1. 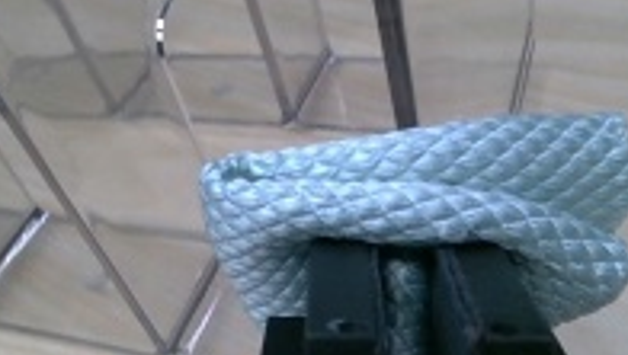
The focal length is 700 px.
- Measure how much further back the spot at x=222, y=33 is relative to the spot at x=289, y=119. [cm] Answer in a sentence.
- The spot at x=222, y=33 sits 5.6 cm further back.
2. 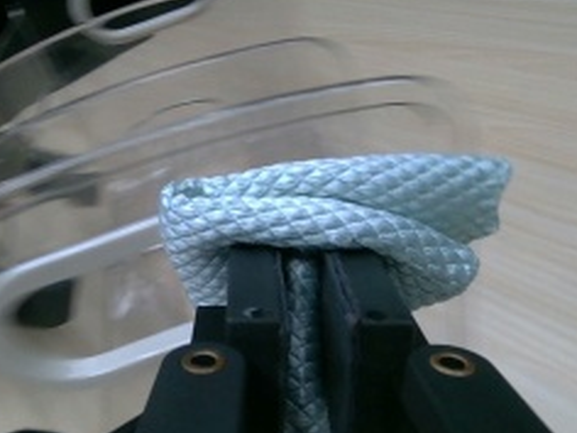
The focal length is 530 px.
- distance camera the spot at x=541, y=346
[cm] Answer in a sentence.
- Its depth is about 21.6 cm.
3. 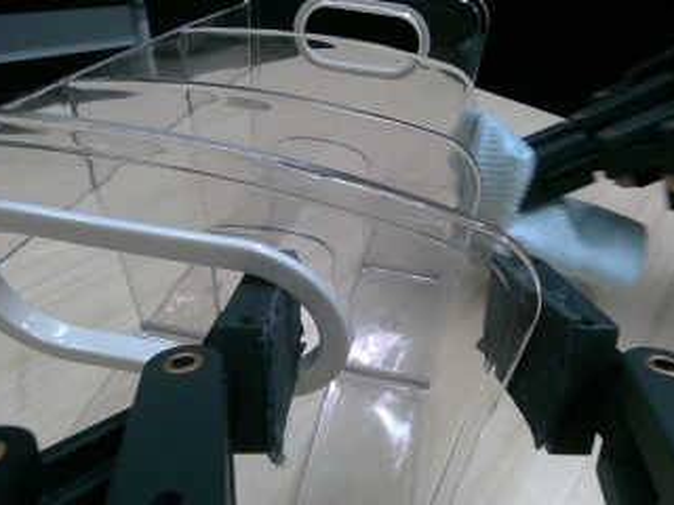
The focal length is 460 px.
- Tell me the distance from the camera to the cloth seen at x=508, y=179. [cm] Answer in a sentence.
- The cloth seen at x=508, y=179 sits about 18.9 cm away.
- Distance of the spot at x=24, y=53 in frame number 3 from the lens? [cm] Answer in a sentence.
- I'd estimate 167.3 cm.
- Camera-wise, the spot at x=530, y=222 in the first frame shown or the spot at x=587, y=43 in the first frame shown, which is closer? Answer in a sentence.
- The spot at x=530, y=222 in the first frame shown is nearer the lens.
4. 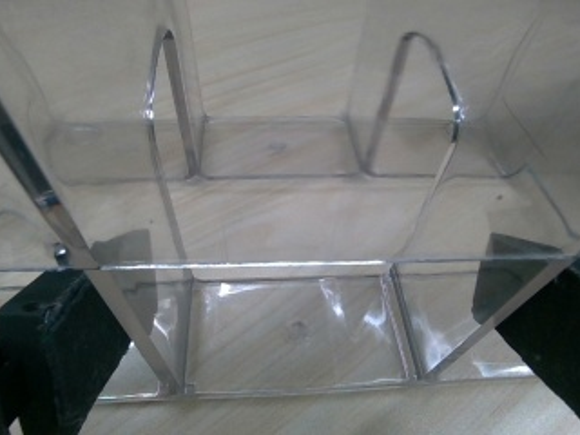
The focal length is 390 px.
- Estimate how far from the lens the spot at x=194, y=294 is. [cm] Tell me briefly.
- About 14.9 cm.
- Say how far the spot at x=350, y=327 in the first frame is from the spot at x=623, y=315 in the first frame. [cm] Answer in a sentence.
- I'd say 13.1 cm.
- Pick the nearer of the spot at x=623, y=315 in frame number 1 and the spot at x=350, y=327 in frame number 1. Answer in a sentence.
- The nearer one is the spot at x=350, y=327 in frame number 1.
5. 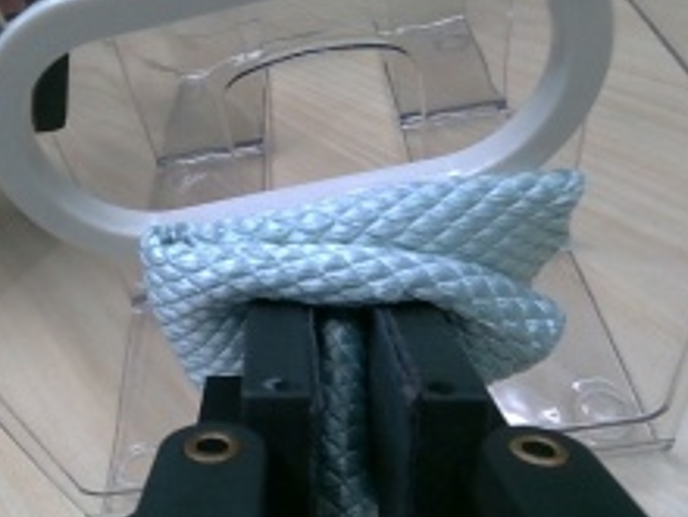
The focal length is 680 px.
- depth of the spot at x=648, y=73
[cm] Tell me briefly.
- Somewhere near 28.8 cm.
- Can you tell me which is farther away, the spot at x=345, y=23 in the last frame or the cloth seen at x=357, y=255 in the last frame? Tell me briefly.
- Probably the spot at x=345, y=23 in the last frame.
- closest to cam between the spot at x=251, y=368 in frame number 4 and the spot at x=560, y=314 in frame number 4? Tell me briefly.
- The spot at x=560, y=314 in frame number 4, I think.
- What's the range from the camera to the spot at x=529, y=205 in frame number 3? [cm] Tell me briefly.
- Roughly 20.2 cm from the viewpoint.
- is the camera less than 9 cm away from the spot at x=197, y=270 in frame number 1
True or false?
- false
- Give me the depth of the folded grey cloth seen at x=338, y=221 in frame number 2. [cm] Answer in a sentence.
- The camera is 9.0 cm from the folded grey cloth seen at x=338, y=221 in frame number 2.
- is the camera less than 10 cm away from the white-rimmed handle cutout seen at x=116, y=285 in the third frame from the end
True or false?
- false
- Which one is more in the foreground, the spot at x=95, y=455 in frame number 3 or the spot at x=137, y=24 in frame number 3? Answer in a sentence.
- The spot at x=95, y=455 in frame number 3 is nearer.
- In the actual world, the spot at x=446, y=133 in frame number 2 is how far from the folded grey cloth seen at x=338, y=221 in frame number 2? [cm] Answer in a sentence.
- That's roughly 26.2 cm.
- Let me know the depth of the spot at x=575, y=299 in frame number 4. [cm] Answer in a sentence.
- The camera is 7.3 cm from the spot at x=575, y=299 in frame number 4.
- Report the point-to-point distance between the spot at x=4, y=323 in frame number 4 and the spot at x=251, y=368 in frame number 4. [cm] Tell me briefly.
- Roughly 8.9 cm in a straight line.
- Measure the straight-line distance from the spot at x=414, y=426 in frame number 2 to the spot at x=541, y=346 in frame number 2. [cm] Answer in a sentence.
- It comes to 17.2 cm.
